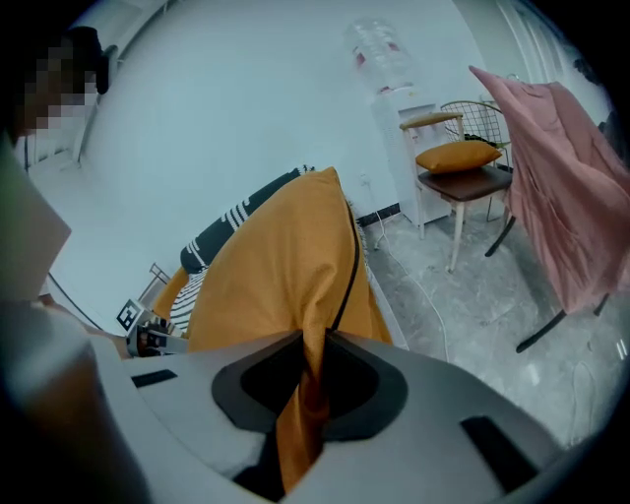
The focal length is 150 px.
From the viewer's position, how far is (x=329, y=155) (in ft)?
2.92

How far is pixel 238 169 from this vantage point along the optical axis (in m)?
0.92

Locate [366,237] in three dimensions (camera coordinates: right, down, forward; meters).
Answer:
(0.389, -0.132, 1.094)

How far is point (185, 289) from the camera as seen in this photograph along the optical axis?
1126 mm

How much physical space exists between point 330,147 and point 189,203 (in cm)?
122.3

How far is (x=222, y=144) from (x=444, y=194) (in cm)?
130.9

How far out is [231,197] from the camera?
1.03 metres

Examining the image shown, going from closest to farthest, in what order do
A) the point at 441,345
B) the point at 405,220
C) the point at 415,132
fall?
the point at 441,345, the point at 415,132, the point at 405,220

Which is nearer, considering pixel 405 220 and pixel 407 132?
pixel 407 132

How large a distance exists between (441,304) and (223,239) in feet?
4.86

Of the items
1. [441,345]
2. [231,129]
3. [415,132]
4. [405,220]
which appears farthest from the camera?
[405,220]

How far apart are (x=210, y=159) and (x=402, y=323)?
1.55 meters

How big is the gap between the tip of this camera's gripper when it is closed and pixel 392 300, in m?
0.69

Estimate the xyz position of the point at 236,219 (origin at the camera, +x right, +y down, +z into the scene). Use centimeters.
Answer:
(-60.5, -27.7, 105.2)

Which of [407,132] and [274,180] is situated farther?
[274,180]

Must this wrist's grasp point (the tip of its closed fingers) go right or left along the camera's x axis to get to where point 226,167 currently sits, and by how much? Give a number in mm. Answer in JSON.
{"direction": "left", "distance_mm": 636}

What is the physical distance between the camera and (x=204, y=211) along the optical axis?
1.07m

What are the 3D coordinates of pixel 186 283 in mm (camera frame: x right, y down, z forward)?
(-1306, 294, 1218)

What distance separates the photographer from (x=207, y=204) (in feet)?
3.41

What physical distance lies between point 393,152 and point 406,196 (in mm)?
311

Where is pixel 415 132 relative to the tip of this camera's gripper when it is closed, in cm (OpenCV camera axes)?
(53.3, -69.7, 45.2)

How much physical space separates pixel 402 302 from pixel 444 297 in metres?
0.20

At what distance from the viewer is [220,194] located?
1005 millimetres

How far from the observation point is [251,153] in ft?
2.81

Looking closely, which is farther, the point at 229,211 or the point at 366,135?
the point at 229,211

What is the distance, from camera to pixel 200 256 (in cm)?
119.4

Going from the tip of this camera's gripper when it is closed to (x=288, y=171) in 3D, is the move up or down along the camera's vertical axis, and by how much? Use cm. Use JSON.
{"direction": "up", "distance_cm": 63.2}
